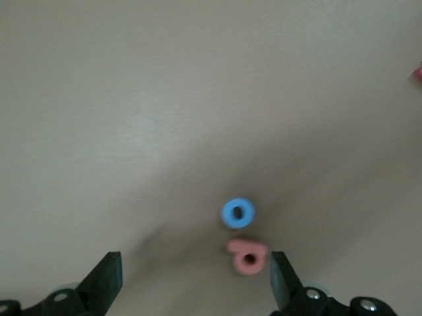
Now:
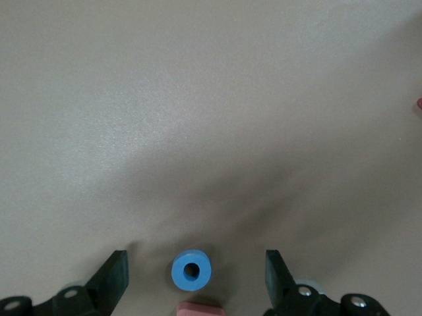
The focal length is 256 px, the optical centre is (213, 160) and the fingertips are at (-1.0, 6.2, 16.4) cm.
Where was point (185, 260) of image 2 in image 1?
[230, 205]
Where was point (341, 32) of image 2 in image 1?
[346, 20]
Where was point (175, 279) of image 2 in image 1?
[226, 220]
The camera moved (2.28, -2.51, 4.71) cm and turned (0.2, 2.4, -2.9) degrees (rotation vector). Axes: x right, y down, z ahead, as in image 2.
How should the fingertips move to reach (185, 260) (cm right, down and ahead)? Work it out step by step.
Match in image 1: (230, 205)
Lens distortion: small
With the camera's turn undone = (230, 205) rotated by (-0.2, -2.4, 2.9) degrees = (217, 206)
Parallax in y = 206 − 260 = -54 px
Pixels from centre = 206 − 160 = 46 px
Depth = (focal length × move down − pixels from centre × move ahead) ÷ parallax = (256 × (-2.51) − 46 × 4.71) ÷ (-54) = (-642.56 − 216.66) ÷ (-54) = -859.22 ÷ (-54) = 15.9 cm
Right of the camera = (x − centre x) × depth ÷ focal length = (185 − 213) × 15.9 ÷ 256 = -1.7 cm
Down from the camera = (y − centre y) × depth ÷ focal length = (260 − 160) × 15.9 ÷ 256 = 6.2 cm
Offset = (right, down, depth) − fingertips = (-1.7, 6.2, 15.9) − (-1.0, 6.2, 16.4) = (-0.7, 0.0, -0.5) cm
Would the fingertips close on that exact spot? yes
